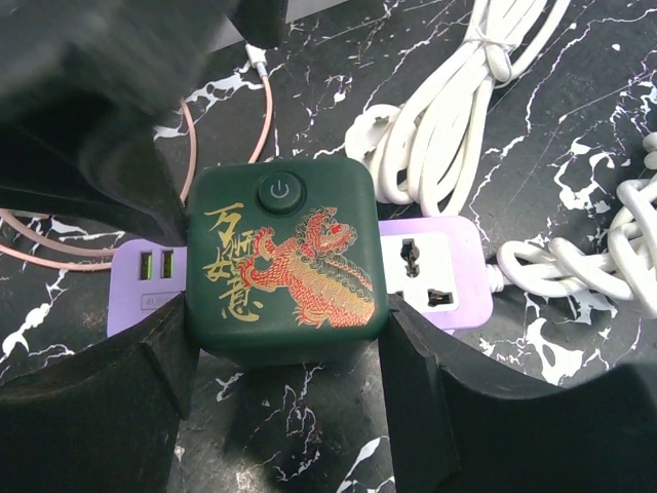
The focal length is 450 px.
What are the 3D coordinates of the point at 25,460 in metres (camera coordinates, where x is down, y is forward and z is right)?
(0.029, 0.058, -0.041)

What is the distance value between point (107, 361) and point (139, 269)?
0.11 meters

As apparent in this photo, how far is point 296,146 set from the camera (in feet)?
0.79

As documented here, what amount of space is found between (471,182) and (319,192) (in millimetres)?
114

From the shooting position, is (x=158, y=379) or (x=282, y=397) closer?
(x=158, y=379)

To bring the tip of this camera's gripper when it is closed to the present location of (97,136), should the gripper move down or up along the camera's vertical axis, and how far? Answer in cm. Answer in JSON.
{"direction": "up", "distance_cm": 4.0}

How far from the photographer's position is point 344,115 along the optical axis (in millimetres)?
246

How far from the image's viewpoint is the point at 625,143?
23.9 centimetres

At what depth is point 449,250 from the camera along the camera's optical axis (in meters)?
0.19

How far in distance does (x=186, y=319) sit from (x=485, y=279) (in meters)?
0.12

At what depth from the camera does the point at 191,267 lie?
124 mm

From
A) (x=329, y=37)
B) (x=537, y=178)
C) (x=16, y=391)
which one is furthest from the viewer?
(x=329, y=37)

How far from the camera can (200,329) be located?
0.386 feet

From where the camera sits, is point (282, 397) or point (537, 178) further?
point (537, 178)

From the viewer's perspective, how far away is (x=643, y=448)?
4.1 centimetres

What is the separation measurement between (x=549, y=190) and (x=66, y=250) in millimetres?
248

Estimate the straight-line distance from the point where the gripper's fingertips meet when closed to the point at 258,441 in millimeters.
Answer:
81

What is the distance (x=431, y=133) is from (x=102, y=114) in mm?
153

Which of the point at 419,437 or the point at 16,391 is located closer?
the point at 16,391

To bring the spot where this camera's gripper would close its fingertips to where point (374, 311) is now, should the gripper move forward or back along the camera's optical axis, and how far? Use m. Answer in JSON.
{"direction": "back", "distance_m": 0.029}

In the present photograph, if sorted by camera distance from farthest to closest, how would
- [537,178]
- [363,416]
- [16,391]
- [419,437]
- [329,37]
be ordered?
[329,37] → [537,178] → [363,416] → [419,437] → [16,391]

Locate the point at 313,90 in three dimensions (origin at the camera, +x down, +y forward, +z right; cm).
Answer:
(-8.8, 25.2, -0.9)

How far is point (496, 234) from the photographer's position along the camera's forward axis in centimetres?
22.3

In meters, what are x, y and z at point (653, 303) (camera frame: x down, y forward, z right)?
(0.022, 0.173, 0.125)

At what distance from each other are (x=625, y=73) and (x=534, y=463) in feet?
0.90

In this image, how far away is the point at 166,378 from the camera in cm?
11.5

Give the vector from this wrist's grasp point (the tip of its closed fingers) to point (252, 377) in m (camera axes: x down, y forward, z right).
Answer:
(0.041, 0.052, -0.022)
